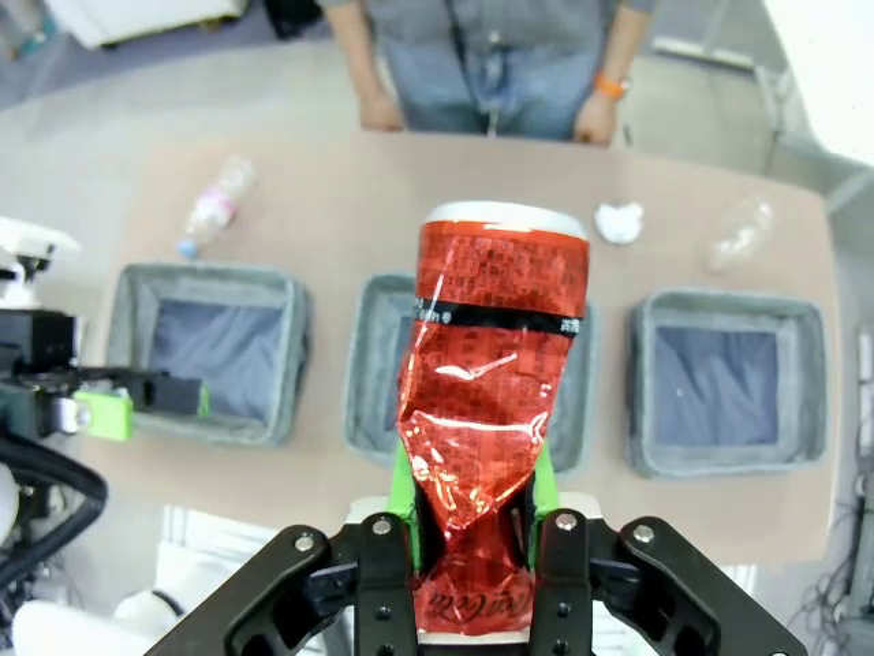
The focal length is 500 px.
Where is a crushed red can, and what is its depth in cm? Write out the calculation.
Location: (501, 276)
Opposite edges: (399, 407), (547, 428)
Apparent size = sqrt((547 - 399)**2 + (428 - 407)**2) = 149 px
Actual size ~ 4.1 cm
Depth = focal length * actual size / apparent size = 500 * 4.1 / 149 = 13.8 cm
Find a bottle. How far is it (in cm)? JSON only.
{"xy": [216, 205], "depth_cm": 68.2}
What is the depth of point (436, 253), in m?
0.132
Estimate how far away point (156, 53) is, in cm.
197.9
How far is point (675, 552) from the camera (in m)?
0.101
